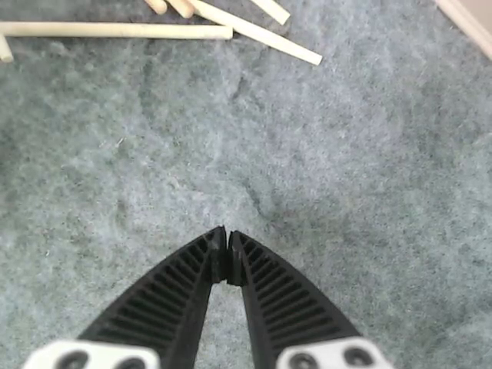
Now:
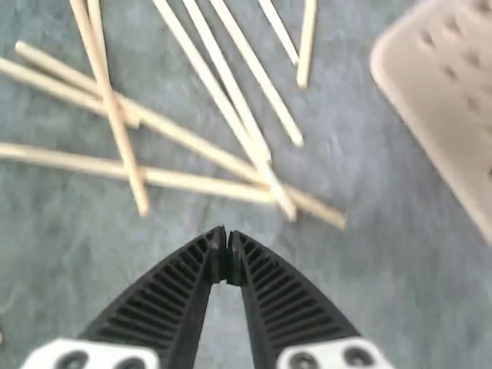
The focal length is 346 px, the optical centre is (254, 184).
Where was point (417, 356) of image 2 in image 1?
[437, 222]
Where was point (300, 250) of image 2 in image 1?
[273, 109]
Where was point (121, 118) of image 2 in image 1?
out of view
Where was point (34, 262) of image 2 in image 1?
out of view
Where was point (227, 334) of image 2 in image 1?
[199, 222]
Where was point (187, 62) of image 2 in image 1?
out of view
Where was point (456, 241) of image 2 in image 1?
[459, 74]
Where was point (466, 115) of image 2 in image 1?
out of view
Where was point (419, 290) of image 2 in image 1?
[425, 141]
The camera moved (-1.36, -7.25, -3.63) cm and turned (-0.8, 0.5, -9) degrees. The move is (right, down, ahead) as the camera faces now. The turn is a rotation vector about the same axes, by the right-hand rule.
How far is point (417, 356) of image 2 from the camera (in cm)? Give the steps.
In image 1: (437, 222)
Lens distortion: small
With the camera's turn undone = (437, 222) rotated by (0.8, -0.5, 9) degrees = (425, 245)
Parallax in y = 245 - 356 = -111 px
Pixels from centre = 245 - 184 = 61 px
Depth = (focal length * move down - pixels from centre * move ahead) / parallax = (346 * (-7.25) - 61 * (-3.63)) / (-111) = (-2508.5 - (-221.43)) / (-111) = -2287.07 / (-111) = 20.6 cm
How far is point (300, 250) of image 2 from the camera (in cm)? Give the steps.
In image 1: (273, 109)
Lens distortion: small
With the camera's turn undone = (273, 109) rotated by (0.8, -0.5, 9) degrees = (282, 108)
Parallax in y = 108 - 250 = -142 px
Pixels from centre = 108 - 184 = -76 px
Depth = (focal length * move down - pixels from centre * move ahead) / parallax = (346 * (-7.25) - (-76) * (-3.63)) / (-142) = (-2508.5 - 275.88) / (-142) = -2784.38 / (-142) = 19.6 cm
